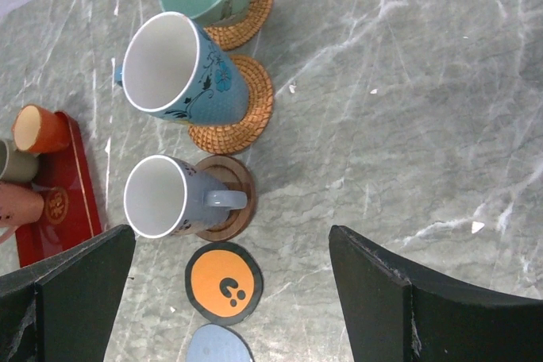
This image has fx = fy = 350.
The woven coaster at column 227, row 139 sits 221 mm from the gripper's fingertips.
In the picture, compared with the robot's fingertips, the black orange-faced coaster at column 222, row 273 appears lower.
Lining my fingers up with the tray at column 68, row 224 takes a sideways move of 241 mm left.
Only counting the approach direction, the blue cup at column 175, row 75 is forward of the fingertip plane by 202 mm.
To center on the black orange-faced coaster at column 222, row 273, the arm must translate left.
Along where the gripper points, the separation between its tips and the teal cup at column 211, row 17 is 245 mm.
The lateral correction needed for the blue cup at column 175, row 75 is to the left.
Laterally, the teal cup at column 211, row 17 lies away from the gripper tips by 26 mm left.
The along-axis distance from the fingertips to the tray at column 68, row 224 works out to 188 mm.
